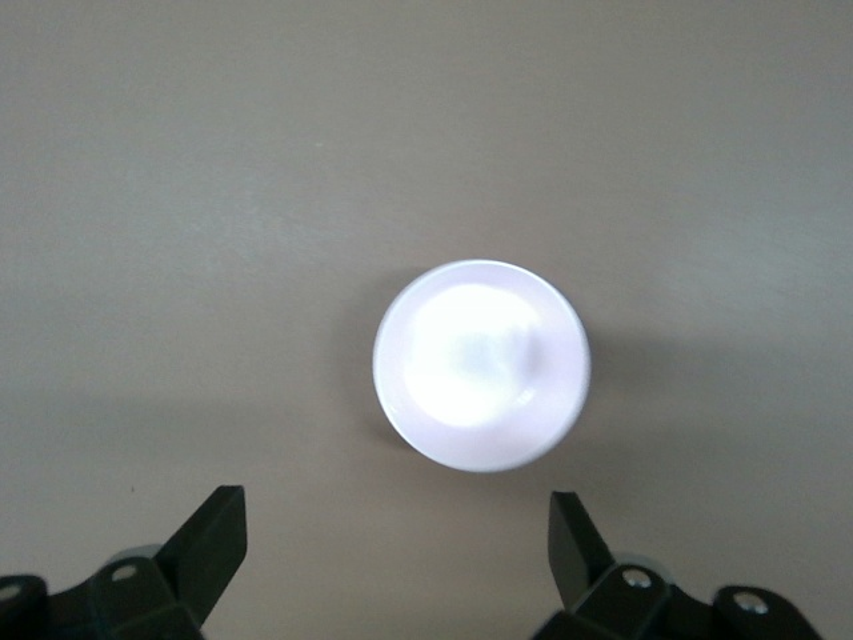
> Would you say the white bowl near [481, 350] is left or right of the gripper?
I'd say right.
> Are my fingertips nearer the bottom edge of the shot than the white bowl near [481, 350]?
Yes.
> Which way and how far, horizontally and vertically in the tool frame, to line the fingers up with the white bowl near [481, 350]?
Move the gripper 1.7 in to the right and 1.3 in up.
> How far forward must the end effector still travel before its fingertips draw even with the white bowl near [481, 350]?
Around 6.8 in to go.
